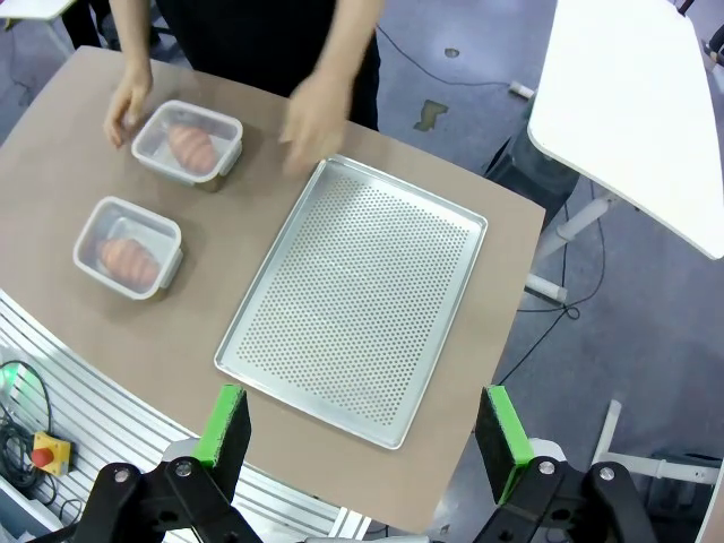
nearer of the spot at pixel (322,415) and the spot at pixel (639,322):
spot at pixel (322,415)
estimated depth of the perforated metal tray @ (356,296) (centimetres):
63.3
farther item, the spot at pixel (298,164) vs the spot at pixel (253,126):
spot at pixel (253,126)
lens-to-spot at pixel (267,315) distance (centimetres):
61.7
